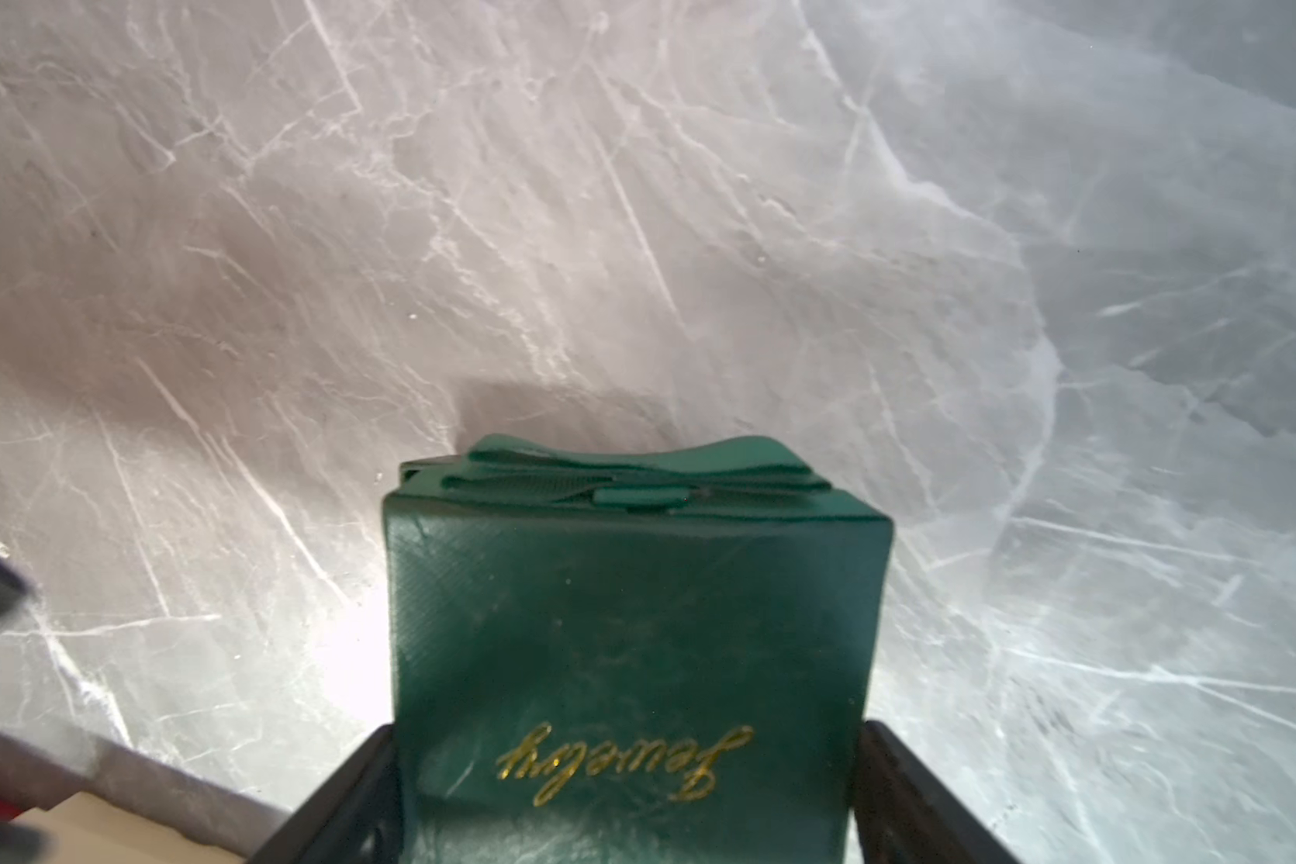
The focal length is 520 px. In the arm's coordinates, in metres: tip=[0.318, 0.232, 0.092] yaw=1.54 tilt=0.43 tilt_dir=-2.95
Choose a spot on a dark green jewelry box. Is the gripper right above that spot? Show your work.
Dark green jewelry box: at (639, 606)
Going straight down, the gripper lands at: (634, 751)
Offset right in the image ≈ 0.001 m
Offset up in the image ≈ 0.027 m
Image right, in the arm's axes = (cos(yaw), sin(yaw)) = (cos(1.54), sin(1.54)) = (0.031, 1.000)
Image up, in the arm's axes = (-sin(yaw), cos(yaw)) = (-1.000, 0.031)
Move = offset right · image right + offset up · image up = 0.001 · (0.031, 1.000) + 0.027 · (-1.000, 0.031) = (-0.027, 0.002) m
Target = tip + move = (0.318, 0.232) + (-0.027, 0.002) = (0.291, 0.234) m
Length of the move = √((-0.027)² + 0.002²) = 0.027 m
Lined up (within 0.02 m)? 0.027 ≥ 0.02, so no
